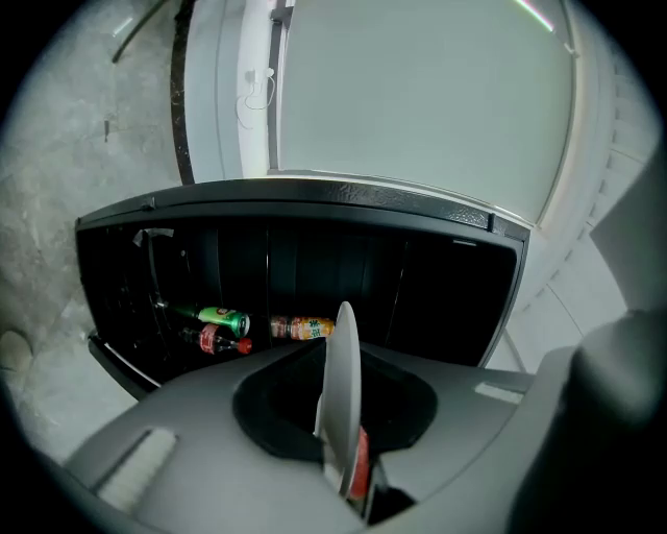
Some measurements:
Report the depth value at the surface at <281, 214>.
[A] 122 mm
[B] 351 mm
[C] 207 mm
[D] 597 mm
A

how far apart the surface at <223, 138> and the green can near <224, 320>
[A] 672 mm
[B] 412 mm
A

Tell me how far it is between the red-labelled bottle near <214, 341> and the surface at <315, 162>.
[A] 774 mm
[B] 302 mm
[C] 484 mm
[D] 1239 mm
A

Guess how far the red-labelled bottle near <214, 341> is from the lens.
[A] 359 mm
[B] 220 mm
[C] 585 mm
B

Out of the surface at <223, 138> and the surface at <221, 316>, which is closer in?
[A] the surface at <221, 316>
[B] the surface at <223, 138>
A

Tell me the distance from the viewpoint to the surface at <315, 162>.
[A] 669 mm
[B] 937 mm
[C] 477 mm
A

